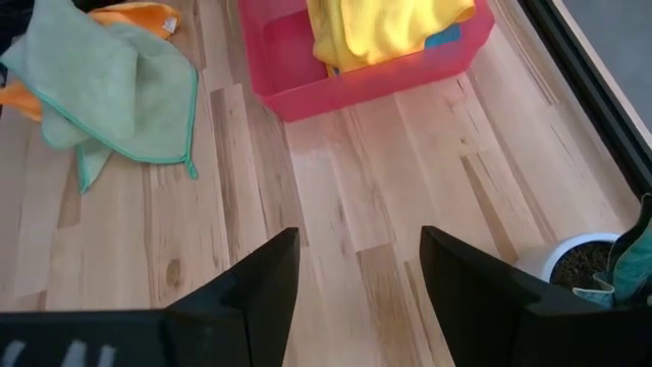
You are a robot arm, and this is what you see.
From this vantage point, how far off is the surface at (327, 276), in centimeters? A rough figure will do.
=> It's about 33 centimeters away.
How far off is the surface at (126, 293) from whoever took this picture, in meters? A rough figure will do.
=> Looks like 0.36 meters.
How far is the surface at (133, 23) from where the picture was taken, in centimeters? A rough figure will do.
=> Looks like 46 centimeters.
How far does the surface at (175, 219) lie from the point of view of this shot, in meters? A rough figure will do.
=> 0.38 meters from the camera.
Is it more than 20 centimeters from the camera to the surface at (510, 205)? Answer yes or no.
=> Yes
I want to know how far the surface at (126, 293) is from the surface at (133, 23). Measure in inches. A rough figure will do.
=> Looks like 14 inches.
